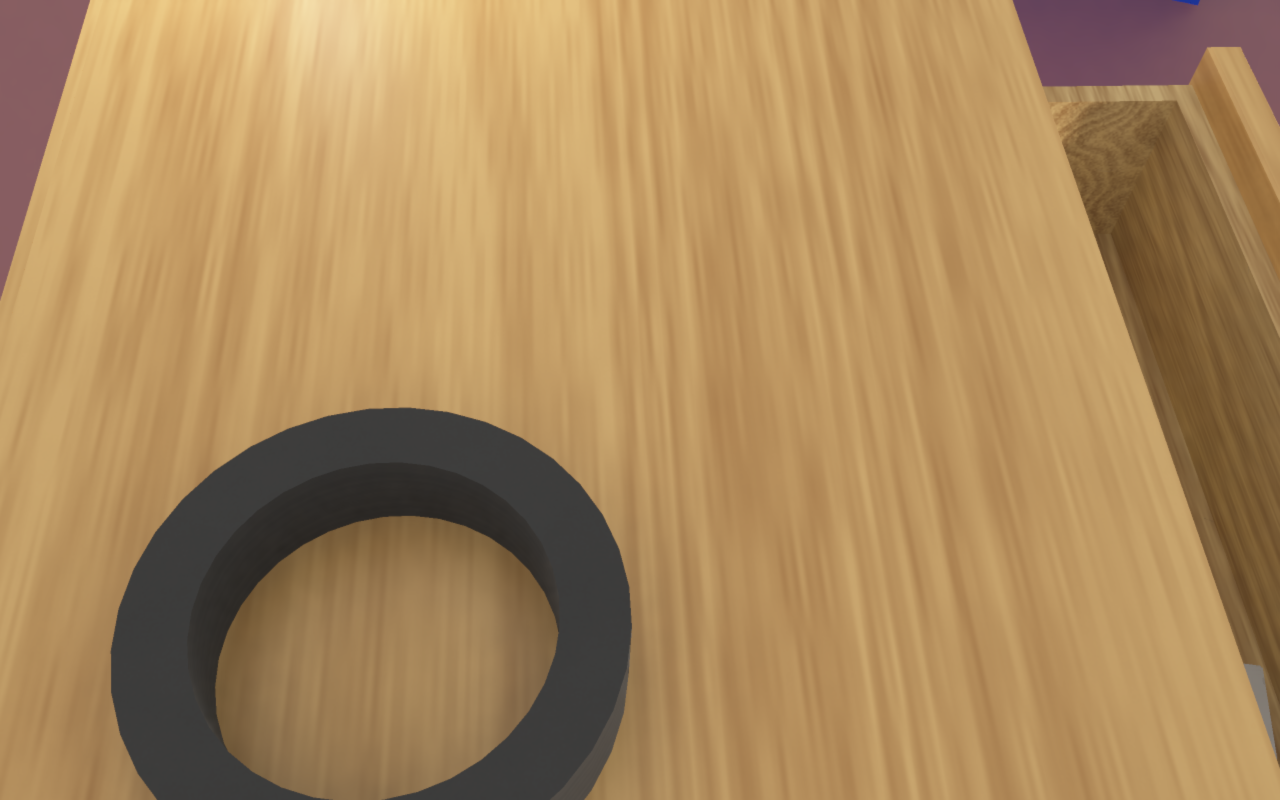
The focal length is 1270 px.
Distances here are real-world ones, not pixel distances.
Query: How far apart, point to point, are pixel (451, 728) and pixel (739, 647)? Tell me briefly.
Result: Approximately 0.066 metres.
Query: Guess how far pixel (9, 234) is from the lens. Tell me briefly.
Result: Maybe 1.772 metres.
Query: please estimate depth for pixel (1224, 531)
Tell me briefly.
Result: Maybe 0.424 metres.
